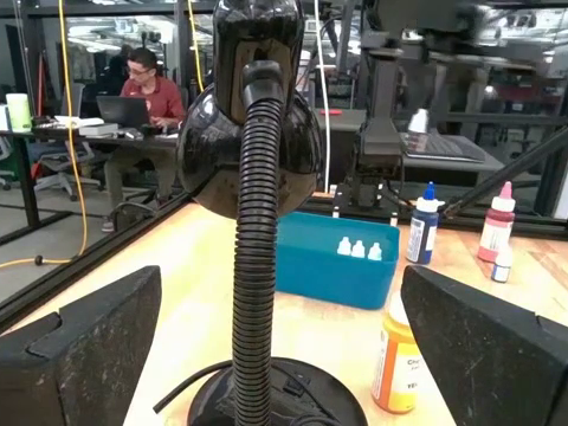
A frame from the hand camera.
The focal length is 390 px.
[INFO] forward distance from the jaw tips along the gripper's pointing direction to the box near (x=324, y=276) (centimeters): 30.3
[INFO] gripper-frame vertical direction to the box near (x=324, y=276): down
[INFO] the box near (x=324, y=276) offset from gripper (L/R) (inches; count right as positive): +3.0
